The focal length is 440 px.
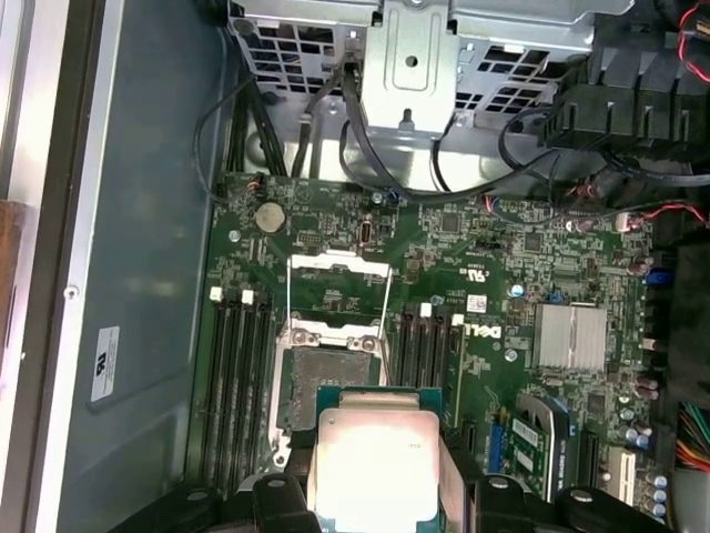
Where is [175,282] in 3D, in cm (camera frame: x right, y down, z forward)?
(-10.2, 0.7, 25.3)

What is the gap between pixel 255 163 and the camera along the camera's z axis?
1.045 feet

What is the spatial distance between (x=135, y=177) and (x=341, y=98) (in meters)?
0.174

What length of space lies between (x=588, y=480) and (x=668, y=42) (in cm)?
26.3

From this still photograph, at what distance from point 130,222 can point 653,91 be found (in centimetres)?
27.0

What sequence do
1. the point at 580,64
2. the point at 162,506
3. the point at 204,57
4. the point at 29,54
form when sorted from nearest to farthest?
the point at 162,506 → the point at 580,64 → the point at 204,57 → the point at 29,54

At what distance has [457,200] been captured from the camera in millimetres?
304

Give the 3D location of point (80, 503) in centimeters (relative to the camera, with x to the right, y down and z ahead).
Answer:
(-11.0, 9.4, 17.6)

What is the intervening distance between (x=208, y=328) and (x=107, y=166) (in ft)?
0.522

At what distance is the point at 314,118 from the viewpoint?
32.0 cm

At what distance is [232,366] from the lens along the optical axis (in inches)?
11.53

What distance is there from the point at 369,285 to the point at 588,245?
154 millimetres

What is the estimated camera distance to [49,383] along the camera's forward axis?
14.6 centimetres

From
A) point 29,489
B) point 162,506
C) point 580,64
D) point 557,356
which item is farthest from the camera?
point 557,356

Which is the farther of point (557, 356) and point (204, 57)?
point (557, 356)

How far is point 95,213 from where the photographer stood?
0.151 metres

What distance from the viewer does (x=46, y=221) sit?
149 mm

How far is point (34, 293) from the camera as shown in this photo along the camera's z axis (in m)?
0.148

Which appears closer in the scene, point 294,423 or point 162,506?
point 162,506

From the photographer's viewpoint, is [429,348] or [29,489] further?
[429,348]

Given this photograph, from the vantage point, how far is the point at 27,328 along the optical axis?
0.147 metres

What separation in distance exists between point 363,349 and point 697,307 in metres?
0.201

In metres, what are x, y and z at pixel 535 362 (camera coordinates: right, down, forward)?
(0.122, 0.061, 0.293)
